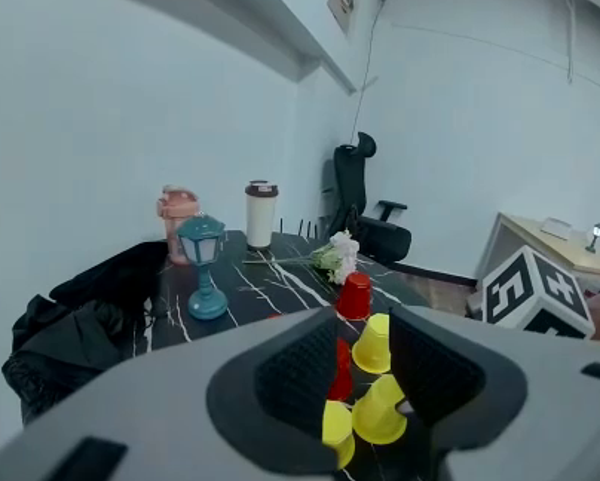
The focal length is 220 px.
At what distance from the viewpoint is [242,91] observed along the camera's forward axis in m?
0.738

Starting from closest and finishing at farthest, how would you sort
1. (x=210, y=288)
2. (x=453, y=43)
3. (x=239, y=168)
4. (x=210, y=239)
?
(x=210, y=239)
(x=210, y=288)
(x=239, y=168)
(x=453, y=43)

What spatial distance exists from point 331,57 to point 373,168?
0.968m

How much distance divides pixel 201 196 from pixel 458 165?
1719mm

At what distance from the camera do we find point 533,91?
86.4 centimetres

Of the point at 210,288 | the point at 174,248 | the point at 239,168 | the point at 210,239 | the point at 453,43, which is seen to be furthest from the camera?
the point at 453,43

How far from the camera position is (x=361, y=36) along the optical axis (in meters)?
1.131

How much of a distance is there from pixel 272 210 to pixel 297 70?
2.767ft

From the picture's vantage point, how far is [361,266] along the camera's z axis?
2.078 feet

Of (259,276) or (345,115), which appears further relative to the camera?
(345,115)

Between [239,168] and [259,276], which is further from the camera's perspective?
[239,168]

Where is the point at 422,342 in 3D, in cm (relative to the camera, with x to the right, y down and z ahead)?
(4.4, 4.1, 7.5)

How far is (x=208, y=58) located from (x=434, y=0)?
1897 mm

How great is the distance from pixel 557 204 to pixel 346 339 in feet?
7.114

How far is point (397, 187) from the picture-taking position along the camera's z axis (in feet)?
5.418

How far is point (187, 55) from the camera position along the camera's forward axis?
1.631 ft

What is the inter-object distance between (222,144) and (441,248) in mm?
1799

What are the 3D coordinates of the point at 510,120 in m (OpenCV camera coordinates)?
(1.571, -0.882, 1.057)

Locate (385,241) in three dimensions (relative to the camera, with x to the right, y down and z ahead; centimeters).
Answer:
(54.9, 1.6, 139.3)

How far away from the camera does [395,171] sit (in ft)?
5.273

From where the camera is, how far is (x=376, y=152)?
1612mm

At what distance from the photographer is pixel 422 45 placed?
1.136m

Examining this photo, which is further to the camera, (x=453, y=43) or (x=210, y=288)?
(x=453, y=43)
